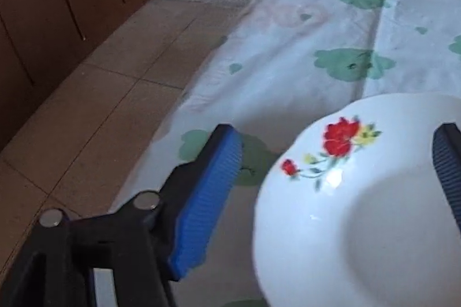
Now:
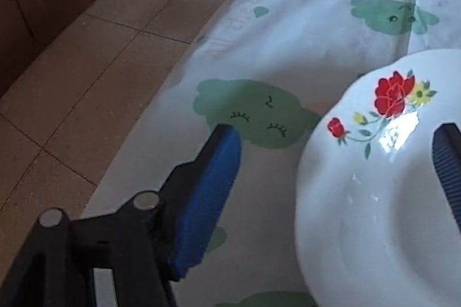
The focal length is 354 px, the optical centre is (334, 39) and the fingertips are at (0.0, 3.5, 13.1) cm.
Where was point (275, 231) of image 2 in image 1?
[243, 253]
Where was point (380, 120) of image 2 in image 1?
[329, 159]
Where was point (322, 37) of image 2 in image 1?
[288, 87]
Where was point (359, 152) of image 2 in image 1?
[310, 186]
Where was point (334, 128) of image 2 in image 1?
[287, 168]
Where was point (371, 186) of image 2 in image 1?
[322, 215]
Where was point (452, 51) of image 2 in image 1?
[394, 94]
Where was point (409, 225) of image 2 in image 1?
[357, 246]
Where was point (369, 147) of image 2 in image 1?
[319, 182]
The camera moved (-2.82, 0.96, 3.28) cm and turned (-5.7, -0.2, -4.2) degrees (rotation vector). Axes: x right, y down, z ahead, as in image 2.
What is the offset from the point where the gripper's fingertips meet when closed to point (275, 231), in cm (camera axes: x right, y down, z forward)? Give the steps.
Match in image 1: (243, 253)
Lens distortion: too large to triangulate
Depth by eye ≈ 13.6 cm
Right of the camera ≈ -2.5 cm
Down from the camera ≈ 8.4 cm
Offset = (right, down, depth) - fingertips = (-2.5, 8.4, 13.6) - (0.0, 3.5, 13.1) = (-2.5, 4.9, 0.5) cm
Between the fingers? no
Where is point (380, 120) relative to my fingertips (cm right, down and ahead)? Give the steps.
Match in image 1: (329, 159)
Lens distortion: small
Without the rotation = (329, 159) rotated by (5.7, 0.2, 4.2) degrees = (323, 120)
Parallax in x = 323 - 380 = -57 px
Pixels from centre = 323 - 334 = -11 px
Depth = (focal length · move right - pixels from centre · move ahead) / parallax = (354 · (-2.82) - (-11) · 3.28) / (-57) = (-998.28 - (-36.08)) / (-57) = -962.2 / (-57) = 16.9 cm
Right of the camera ≈ 2.3 cm
Down from the camera ≈ 4.0 cm
Offset = (right, down, depth) - fingertips = (2.3, 4.0, 16.9) - (0.0, 3.5, 13.1) = (2.3, 0.5, 3.8) cm
Between the fingers? no
